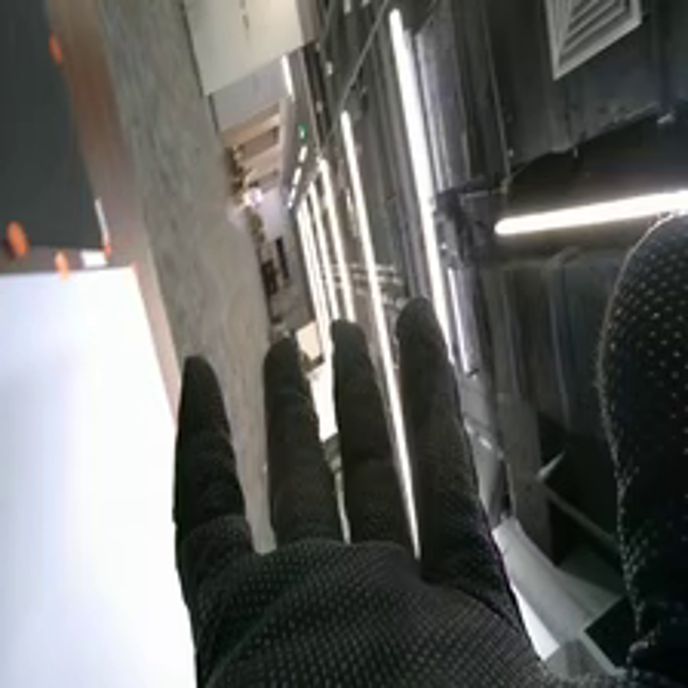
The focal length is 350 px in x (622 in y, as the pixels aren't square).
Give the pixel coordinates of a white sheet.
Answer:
[78, 462]

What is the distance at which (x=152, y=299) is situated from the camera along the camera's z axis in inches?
18.09
